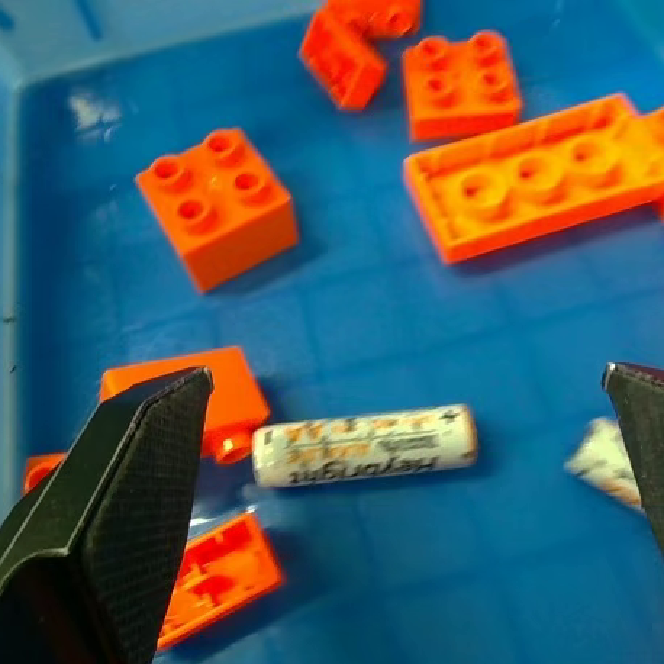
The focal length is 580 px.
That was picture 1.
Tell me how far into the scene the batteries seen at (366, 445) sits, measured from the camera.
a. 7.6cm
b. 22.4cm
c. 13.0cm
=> c. 13.0cm
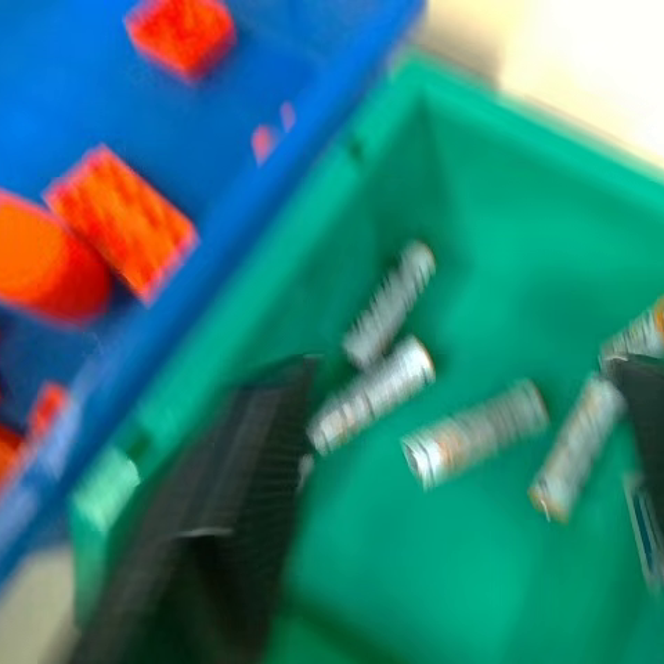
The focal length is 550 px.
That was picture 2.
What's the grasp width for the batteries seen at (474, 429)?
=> 1.8cm
